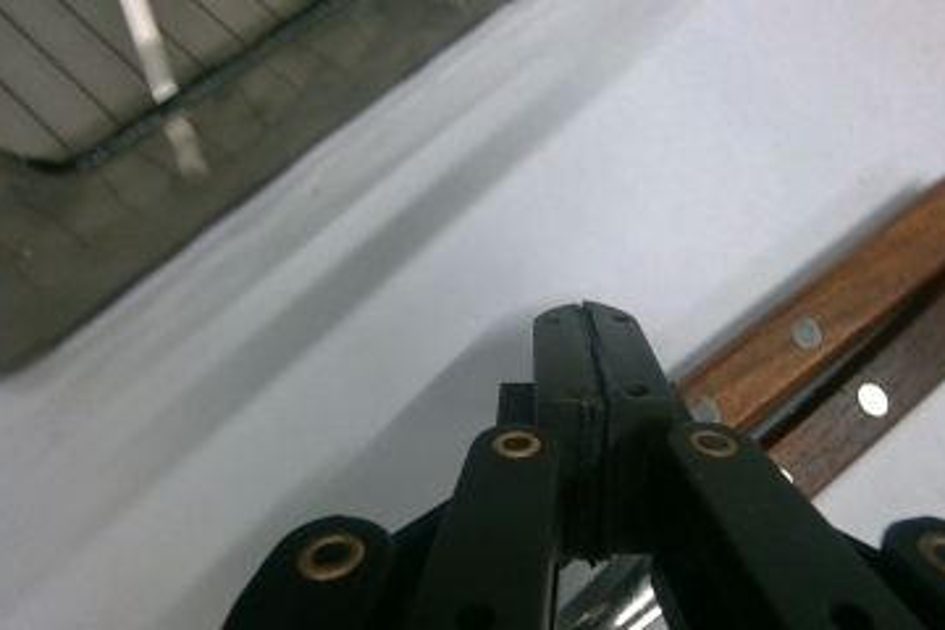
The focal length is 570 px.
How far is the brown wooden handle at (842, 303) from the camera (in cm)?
10.9
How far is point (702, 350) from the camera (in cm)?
11.4
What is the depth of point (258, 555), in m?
0.093
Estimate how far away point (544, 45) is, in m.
0.135
